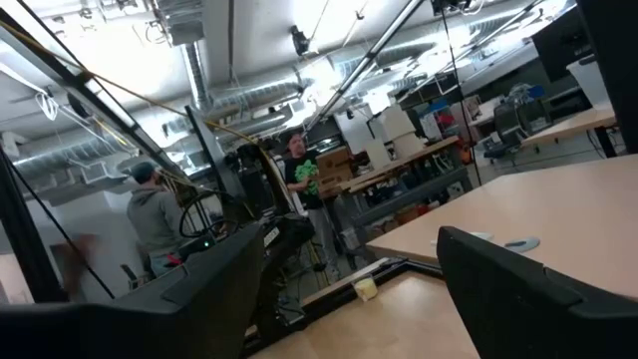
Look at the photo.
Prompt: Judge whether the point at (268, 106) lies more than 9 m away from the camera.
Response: no

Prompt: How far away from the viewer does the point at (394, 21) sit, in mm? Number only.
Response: 4656

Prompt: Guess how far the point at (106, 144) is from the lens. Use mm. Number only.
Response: 4315

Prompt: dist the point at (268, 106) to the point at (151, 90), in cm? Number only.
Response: 172

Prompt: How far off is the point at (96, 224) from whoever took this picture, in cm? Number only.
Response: 473

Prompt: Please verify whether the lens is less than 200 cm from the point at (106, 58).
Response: no

